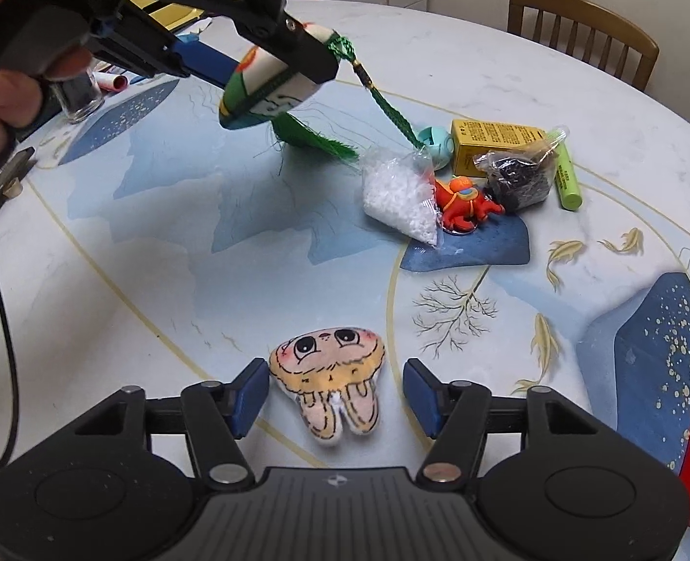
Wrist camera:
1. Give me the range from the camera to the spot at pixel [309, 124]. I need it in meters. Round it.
0.30 meters
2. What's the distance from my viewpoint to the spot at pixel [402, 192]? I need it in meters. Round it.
0.21 meters
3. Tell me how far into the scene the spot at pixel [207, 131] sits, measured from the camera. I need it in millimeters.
310 millimeters
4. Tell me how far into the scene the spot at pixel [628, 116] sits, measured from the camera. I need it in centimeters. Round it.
31 centimeters
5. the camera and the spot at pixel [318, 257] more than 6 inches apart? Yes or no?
yes
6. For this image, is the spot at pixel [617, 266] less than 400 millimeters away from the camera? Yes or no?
yes
